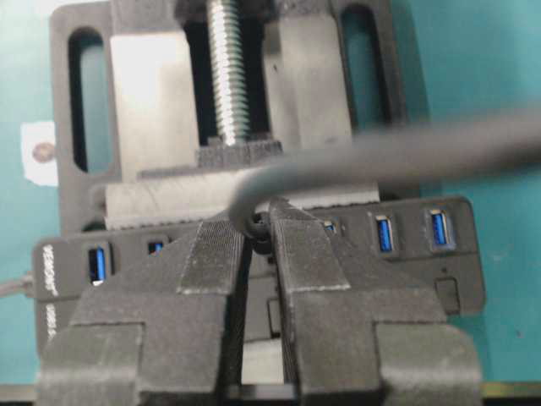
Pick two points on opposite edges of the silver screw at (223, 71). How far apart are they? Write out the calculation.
Physical span ≈ 1.3 cm
Endpoints: (212, 73), (243, 70)
Span in pixels = √((243 − 212)² + (73 − 70)²) = 31 px
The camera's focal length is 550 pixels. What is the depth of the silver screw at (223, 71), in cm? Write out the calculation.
Distance from the camera = focal length × physical span / span in pixels = 550 × 1.3 / 31 = 23.1 cm
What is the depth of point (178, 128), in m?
0.227
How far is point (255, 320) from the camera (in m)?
0.196
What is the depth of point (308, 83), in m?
0.234
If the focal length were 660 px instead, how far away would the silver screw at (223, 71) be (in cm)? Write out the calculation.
Distance from the camera = focal length × physical span / span in pixels = 660 × 1.3 / 31 = 27.7 cm
